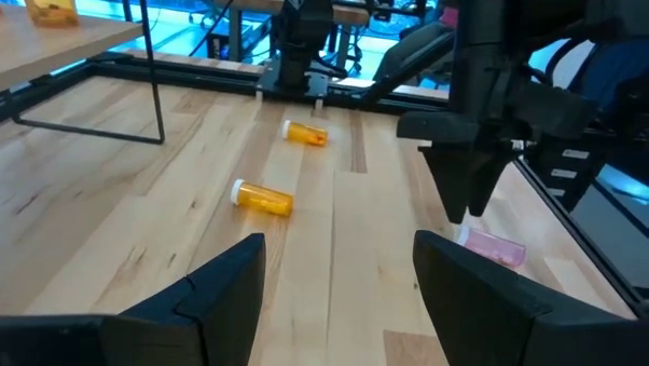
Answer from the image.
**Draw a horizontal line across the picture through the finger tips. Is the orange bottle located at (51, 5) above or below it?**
above

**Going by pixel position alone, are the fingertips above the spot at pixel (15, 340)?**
yes

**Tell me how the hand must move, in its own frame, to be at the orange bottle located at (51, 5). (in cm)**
left by 24.8 cm, up by 10.4 cm and forward by 26.0 cm

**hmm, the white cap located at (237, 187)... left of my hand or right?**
left

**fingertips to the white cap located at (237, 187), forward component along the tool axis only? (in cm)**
roughly 24.2 cm

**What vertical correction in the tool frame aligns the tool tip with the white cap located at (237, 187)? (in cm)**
down by 6.8 cm

